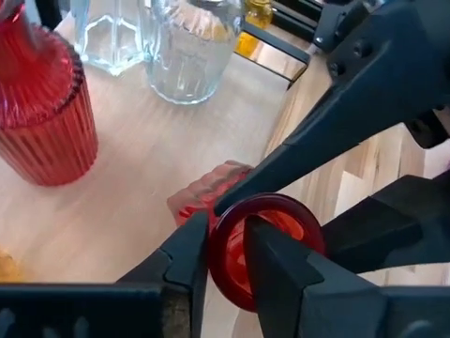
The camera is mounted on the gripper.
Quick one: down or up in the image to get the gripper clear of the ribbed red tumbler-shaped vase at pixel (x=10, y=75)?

down

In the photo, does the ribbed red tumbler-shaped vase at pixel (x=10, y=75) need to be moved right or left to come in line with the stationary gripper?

right

